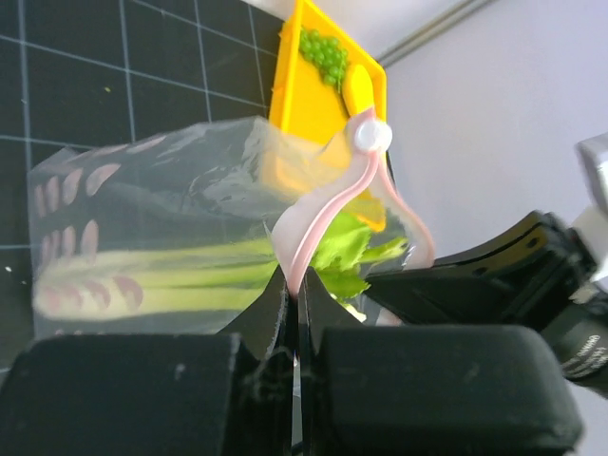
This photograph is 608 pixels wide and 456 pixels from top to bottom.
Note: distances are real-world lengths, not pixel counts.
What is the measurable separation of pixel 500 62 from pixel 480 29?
3.39 inches

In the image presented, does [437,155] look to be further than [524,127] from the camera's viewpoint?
Yes

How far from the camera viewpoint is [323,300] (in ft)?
0.351

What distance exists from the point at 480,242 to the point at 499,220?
0.056 meters

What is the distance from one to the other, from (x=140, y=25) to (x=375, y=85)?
463mm

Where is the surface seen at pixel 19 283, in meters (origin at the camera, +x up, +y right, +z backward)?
(-0.049, -0.260, -0.336)

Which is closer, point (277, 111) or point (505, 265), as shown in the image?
point (505, 265)

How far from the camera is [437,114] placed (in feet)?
2.663

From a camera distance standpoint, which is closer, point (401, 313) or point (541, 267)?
point (541, 267)

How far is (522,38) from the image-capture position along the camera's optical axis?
690mm

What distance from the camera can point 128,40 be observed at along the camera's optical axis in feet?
1.524

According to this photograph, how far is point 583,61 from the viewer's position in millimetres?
624

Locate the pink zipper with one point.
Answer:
[328,214]

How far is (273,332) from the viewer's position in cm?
8.4

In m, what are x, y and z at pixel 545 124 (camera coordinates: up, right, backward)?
(0.189, 0.432, -0.662)

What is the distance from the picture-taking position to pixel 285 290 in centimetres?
12.1

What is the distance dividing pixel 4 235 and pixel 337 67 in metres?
0.595

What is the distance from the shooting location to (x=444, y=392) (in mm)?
31
